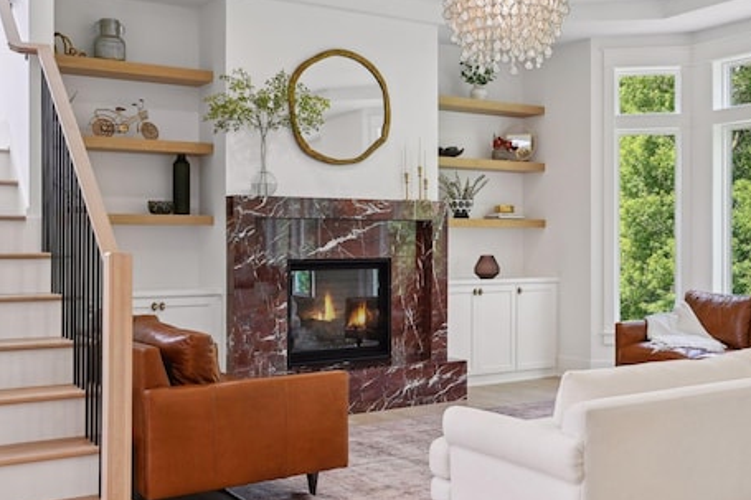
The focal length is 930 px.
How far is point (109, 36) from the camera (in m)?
6.562
